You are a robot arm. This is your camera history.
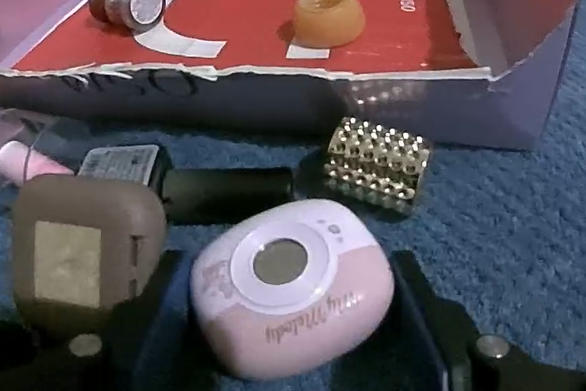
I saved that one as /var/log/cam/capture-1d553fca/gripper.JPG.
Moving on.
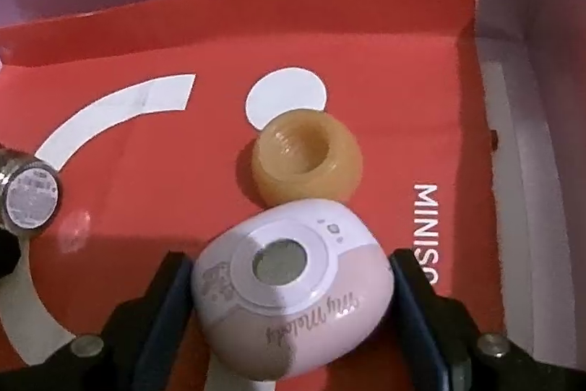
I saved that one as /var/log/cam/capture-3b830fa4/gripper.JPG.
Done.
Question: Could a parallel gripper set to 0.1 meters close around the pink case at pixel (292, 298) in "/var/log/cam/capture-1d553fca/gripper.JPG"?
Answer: yes

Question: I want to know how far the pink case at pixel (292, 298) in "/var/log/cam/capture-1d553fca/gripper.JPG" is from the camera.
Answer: Roughly 0.098 meters from the viewpoint.

